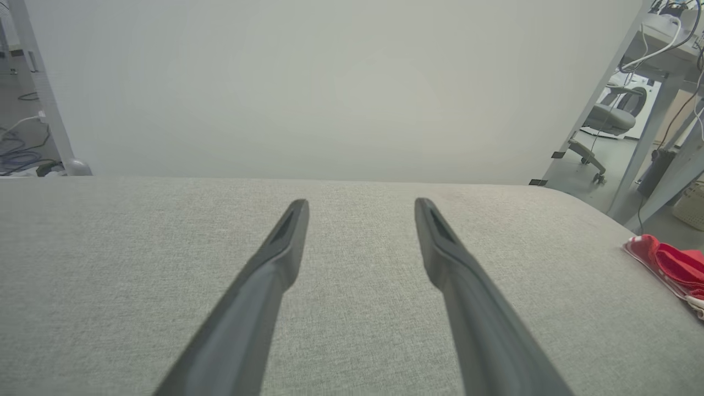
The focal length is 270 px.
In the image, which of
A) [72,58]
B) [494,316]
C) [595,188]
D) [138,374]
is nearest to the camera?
[494,316]

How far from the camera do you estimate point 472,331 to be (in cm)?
6.1

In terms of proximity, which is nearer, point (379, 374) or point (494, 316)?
point (494, 316)

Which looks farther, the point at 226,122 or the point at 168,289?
the point at 226,122

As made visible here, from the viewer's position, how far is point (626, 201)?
108.0cm

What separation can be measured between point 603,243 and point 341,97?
1.711 feet

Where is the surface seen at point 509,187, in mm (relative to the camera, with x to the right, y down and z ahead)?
(320, -2, 547)

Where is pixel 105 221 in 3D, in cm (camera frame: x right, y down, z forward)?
(-25.2, 3.4, 26.4)

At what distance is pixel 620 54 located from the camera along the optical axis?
613 mm

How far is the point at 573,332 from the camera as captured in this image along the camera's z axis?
0.810 feet

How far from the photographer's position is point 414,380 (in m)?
0.188

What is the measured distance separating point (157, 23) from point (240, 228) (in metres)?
0.422

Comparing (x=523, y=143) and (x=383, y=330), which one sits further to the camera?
(x=523, y=143)

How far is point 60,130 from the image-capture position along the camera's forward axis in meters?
0.509

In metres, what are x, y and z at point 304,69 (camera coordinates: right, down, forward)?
(-0.093, -0.234, 0.524)

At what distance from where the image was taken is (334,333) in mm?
206

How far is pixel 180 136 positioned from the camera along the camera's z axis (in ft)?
1.817

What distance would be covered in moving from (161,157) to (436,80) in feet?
2.027

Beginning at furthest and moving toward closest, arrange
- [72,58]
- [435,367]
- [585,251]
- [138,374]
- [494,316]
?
[72,58]
[585,251]
[435,367]
[138,374]
[494,316]

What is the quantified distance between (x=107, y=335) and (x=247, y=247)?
0.118 m

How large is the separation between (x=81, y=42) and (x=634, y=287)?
0.919 m

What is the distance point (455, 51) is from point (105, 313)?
0.655 meters

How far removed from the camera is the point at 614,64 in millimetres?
624
